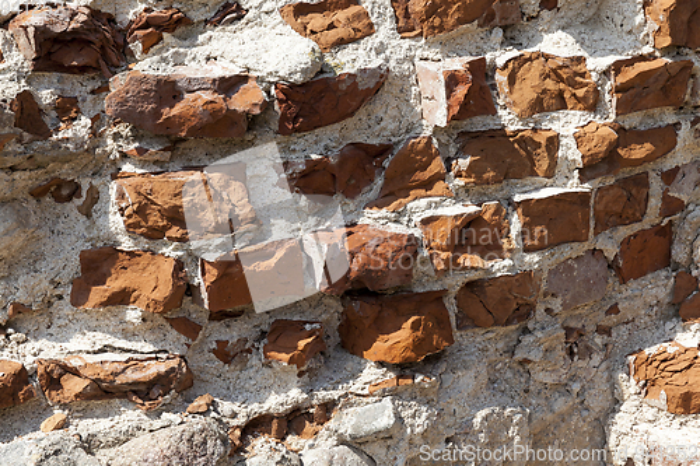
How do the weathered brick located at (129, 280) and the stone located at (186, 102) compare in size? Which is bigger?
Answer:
the stone
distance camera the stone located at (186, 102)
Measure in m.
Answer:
approx. 1.27 meters
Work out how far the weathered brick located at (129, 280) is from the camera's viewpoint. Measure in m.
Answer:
approx. 1.31 meters
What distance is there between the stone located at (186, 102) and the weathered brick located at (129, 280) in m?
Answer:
approx. 0.29 meters
